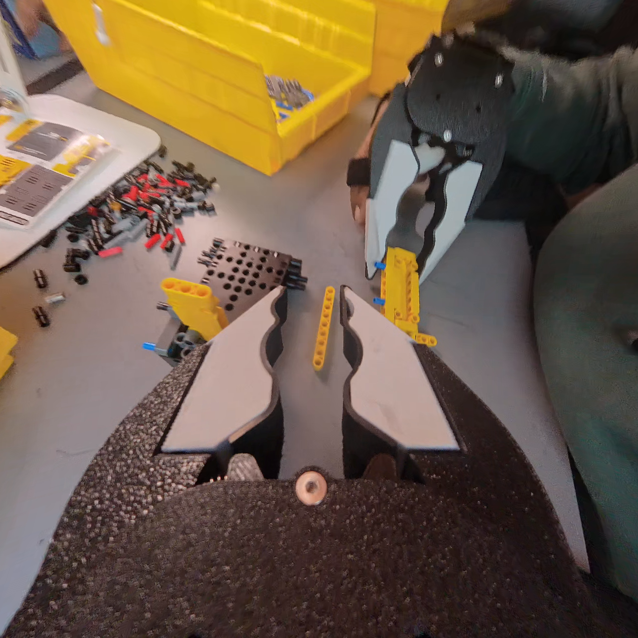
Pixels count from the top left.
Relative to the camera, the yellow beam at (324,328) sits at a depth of 0.207 meters.
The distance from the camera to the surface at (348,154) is 0.333 meters.
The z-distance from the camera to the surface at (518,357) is 0.223 meters.
